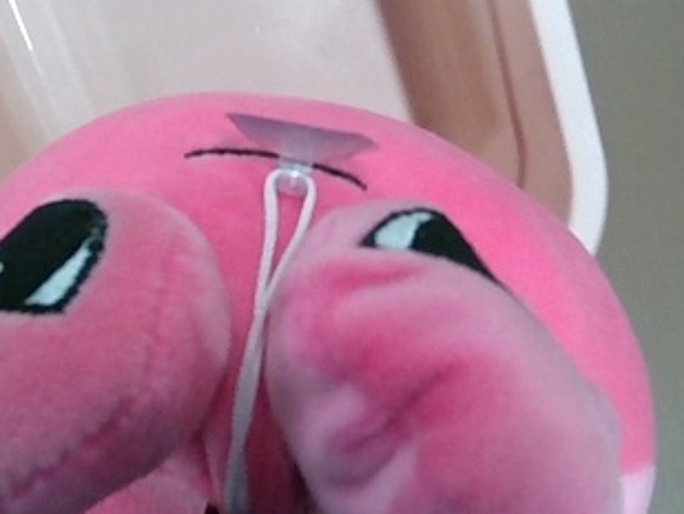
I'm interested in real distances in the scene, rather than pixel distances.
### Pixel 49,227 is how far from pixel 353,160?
Roughly 5.4 centimeters in a straight line.

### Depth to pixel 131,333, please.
Somewhere near 10.9 centimeters.

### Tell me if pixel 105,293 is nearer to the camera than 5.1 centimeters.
no

